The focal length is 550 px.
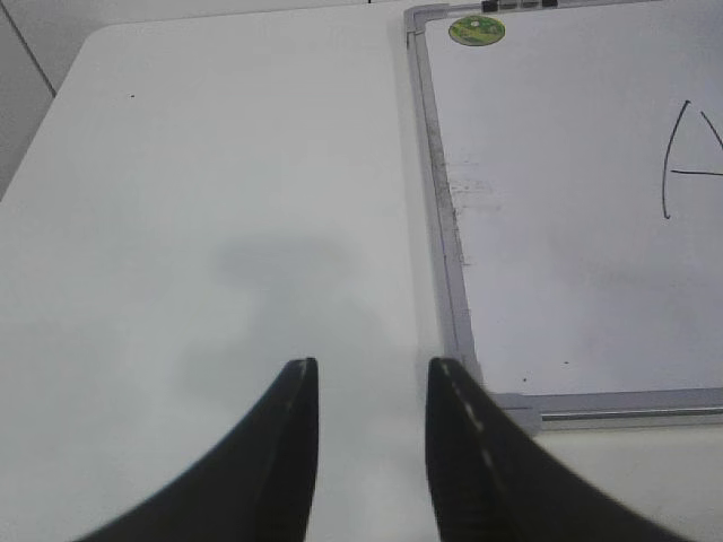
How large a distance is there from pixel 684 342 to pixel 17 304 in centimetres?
44.4

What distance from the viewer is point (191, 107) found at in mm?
535

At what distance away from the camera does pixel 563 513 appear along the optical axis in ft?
0.217

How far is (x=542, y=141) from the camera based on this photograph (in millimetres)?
452

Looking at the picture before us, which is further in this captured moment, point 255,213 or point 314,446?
point 255,213

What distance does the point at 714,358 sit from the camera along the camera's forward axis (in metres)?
0.327

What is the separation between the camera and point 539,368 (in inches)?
13.02

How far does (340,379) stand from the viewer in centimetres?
34.4

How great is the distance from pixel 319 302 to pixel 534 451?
30.5cm

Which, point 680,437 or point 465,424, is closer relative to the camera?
point 465,424

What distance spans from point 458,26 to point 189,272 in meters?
0.367

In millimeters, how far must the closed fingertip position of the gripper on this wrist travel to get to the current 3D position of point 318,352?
241

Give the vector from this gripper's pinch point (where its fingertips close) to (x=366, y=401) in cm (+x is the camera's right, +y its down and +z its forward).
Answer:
(0.0, 5.4, 21.3)

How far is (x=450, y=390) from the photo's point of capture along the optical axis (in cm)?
10.0

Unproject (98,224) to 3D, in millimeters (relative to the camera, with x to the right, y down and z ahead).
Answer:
(-210, -23, 446)

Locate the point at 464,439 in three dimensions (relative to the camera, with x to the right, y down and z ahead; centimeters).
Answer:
(1.6, 2.9, 8.6)

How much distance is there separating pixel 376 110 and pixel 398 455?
0.317m

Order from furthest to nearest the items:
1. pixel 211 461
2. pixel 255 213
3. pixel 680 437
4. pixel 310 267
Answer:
pixel 255 213
pixel 310 267
pixel 680 437
pixel 211 461

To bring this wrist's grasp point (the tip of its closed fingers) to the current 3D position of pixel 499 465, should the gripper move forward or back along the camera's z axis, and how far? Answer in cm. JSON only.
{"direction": "back", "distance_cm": 4.2}

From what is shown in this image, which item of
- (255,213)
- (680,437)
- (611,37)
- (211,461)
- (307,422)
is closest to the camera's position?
(211,461)

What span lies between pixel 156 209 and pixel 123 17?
0.320m

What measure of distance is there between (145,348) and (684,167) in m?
0.409

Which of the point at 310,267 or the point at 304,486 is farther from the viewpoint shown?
the point at 310,267

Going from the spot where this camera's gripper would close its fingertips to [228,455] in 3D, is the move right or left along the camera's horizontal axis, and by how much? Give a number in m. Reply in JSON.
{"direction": "left", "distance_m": 0.022}

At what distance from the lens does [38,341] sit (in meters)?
0.380

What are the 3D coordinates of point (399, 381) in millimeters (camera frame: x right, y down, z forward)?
(23, 78, 340)

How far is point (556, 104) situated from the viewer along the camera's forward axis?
479mm
